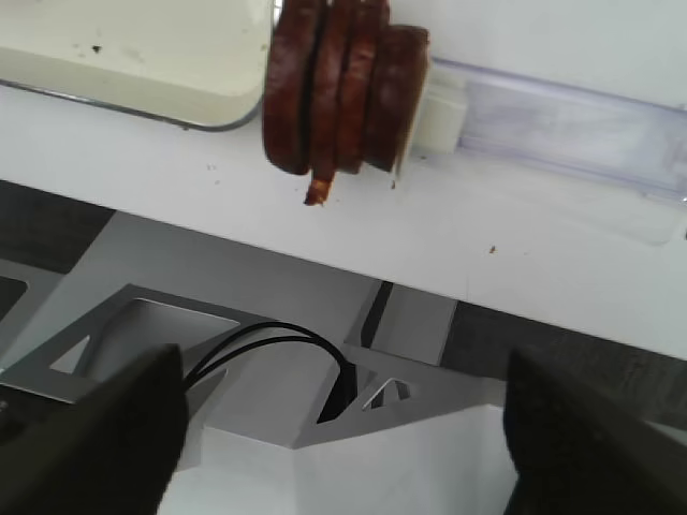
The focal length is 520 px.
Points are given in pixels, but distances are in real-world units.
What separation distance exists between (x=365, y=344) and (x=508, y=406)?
0.450 m

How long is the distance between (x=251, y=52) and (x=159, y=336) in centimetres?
33.5

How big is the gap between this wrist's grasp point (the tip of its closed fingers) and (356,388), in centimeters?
34.0

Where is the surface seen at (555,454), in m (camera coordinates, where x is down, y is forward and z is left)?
(0.039, 0.095, -0.038)

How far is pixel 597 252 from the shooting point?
232mm

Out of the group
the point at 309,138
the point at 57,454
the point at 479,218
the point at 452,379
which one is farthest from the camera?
the point at 452,379

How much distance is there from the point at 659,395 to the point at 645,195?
3.336 feet

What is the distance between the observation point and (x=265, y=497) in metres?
0.438

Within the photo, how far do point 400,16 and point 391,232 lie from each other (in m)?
0.093

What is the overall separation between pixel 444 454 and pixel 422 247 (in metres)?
0.116

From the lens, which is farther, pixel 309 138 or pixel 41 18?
pixel 41 18

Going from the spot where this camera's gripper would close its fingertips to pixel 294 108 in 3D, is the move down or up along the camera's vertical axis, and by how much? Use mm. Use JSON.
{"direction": "up", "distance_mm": 73}

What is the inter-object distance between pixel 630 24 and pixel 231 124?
15.6 cm

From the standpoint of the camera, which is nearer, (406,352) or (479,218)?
(479,218)

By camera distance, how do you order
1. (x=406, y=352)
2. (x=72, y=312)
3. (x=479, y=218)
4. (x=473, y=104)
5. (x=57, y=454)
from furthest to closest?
1. (x=406, y=352)
2. (x=72, y=312)
3. (x=479, y=218)
4. (x=473, y=104)
5. (x=57, y=454)

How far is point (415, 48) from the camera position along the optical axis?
162 mm

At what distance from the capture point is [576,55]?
202mm

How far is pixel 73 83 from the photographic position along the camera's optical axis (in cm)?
22.9

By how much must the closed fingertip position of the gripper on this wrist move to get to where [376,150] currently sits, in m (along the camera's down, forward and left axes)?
(-0.063, 0.053, -0.010)

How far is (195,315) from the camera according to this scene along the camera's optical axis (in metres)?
0.494

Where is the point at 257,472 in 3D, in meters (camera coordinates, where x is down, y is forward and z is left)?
(0.188, 0.428, 0.073)

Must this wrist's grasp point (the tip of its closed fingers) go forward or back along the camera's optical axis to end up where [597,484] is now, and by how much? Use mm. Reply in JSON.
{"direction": "back", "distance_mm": 39}

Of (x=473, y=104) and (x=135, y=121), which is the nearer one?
(x=473, y=104)

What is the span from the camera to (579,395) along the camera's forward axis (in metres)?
0.093

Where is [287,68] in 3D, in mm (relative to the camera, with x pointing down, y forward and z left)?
(-50, 153, 17)

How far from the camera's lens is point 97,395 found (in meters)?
0.094

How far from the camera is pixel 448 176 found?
23.1cm
